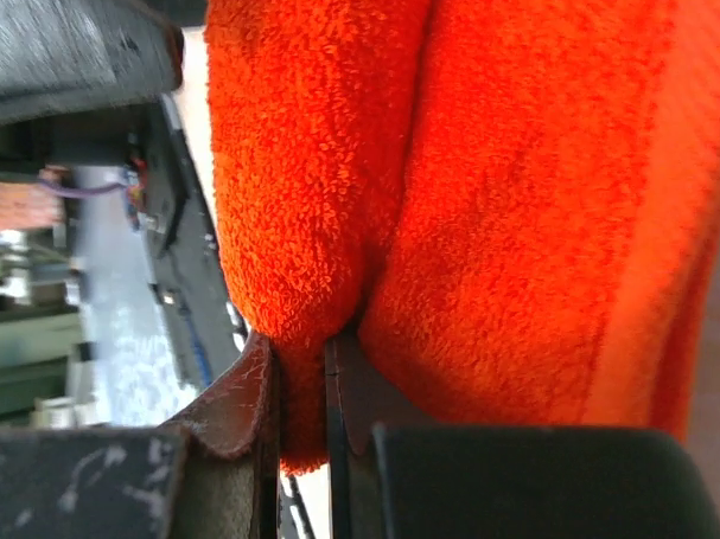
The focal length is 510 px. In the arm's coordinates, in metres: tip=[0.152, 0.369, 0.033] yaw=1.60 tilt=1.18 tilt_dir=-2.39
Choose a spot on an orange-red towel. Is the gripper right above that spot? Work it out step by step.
Orange-red towel: at (476, 119)
Where the gripper would land: (371, 320)
Error right in the image ≈ 0.056 m
Error up in the image ≈ 0.052 m
Image right, in the arm's axes = (cos(yaw), sin(yaw)) = (cos(1.60), sin(1.60)) = (-0.029, 1.000)
Image up, in the arm's axes = (-sin(yaw), cos(yaw)) = (-1.000, -0.029)
Move = error right × image right + error up × image up = 0.056 × (-0.029, 1.000) + 0.052 × (-1.000, -0.029) = (-0.054, 0.054) m
New position = tip + move = (0.152, 0.369) + (-0.054, 0.054) = (0.098, 0.423) m
Length of the move = √((-0.054)² + 0.054²) = 0.076 m
Lined up (within 0.02 m)? 0.076 ≥ 0.02, so no
